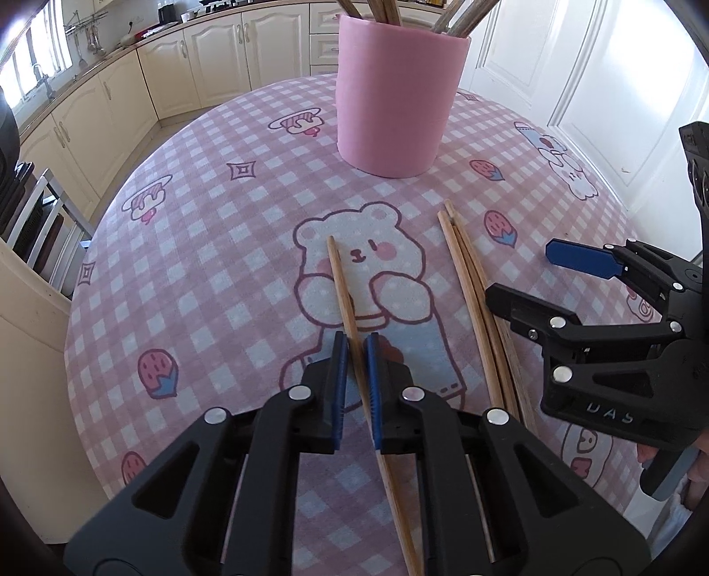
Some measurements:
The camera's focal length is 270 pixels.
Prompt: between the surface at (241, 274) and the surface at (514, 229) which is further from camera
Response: The surface at (514, 229).

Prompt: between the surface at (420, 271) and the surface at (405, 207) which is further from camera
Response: The surface at (405, 207).

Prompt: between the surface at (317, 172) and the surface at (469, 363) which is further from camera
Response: The surface at (317, 172).

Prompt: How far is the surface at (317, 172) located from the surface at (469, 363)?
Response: 15.7 centimetres.

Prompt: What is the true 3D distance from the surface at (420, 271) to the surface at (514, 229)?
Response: 8.6 centimetres.

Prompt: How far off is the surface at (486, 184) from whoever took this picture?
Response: 19.3 centimetres.

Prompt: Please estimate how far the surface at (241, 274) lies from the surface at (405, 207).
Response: 10.9 centimetres.

